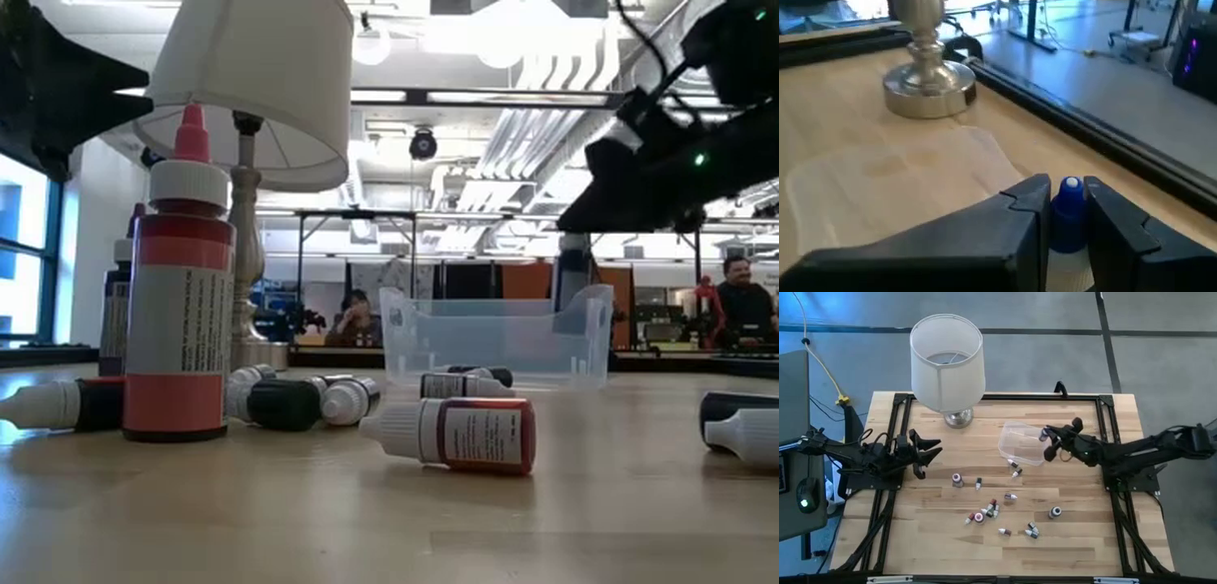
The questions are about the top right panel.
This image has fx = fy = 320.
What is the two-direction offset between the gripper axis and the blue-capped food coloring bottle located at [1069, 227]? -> Left 0.2 cm and down 0.2 cm.
